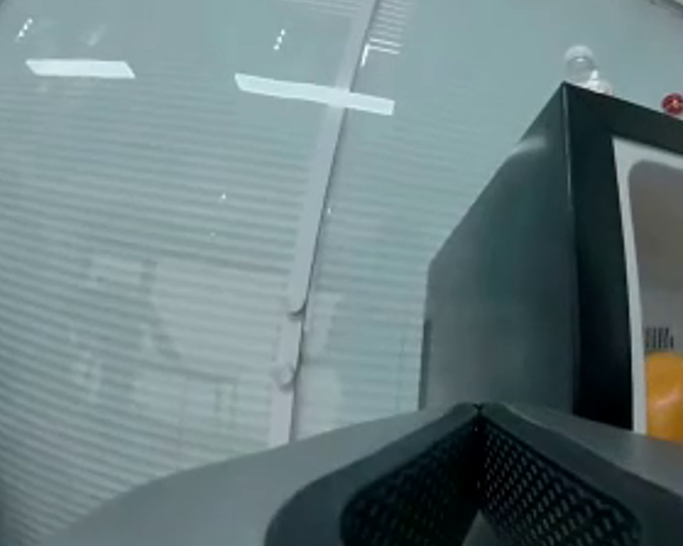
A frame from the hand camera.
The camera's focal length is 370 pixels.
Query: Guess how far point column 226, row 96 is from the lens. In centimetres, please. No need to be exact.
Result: 68 cm from the camera.
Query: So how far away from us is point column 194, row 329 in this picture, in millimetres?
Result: The depth is 607 mm.
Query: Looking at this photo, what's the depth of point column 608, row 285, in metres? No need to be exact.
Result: Around 0.10 m.
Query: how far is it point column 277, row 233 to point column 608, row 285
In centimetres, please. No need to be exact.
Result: Straight line: 56 cm.
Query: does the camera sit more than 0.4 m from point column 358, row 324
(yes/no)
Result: yes
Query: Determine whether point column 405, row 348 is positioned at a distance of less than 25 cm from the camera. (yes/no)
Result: no
